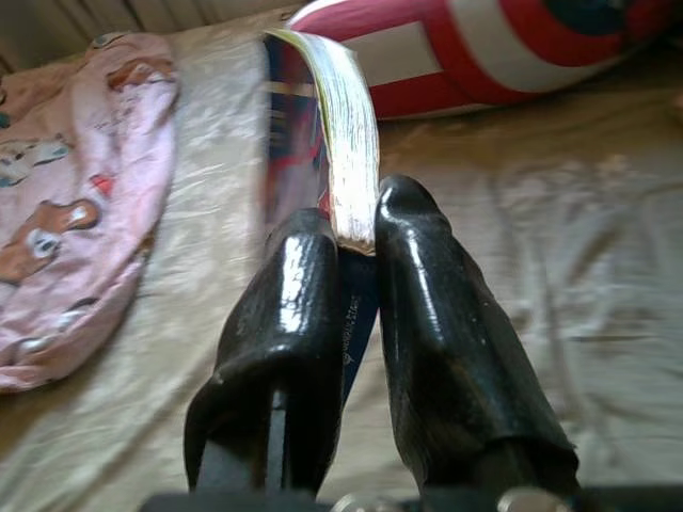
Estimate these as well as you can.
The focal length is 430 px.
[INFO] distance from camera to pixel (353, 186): 91 mm.
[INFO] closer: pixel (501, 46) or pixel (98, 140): Pixel (501, 46).
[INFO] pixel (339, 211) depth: 87 mm.
